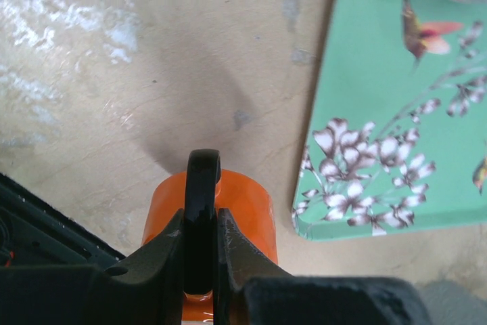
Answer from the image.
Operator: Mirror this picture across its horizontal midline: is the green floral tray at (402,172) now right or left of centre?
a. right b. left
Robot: a
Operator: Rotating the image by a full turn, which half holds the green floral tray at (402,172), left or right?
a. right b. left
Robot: a
